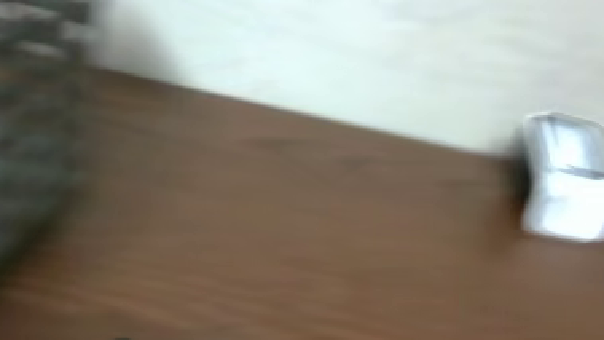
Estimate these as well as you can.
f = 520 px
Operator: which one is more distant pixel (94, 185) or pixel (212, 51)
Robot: pixel (212, 51)
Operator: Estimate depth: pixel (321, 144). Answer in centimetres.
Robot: about 56.2 cm
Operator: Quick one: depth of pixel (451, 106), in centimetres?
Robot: about 59.9 cm
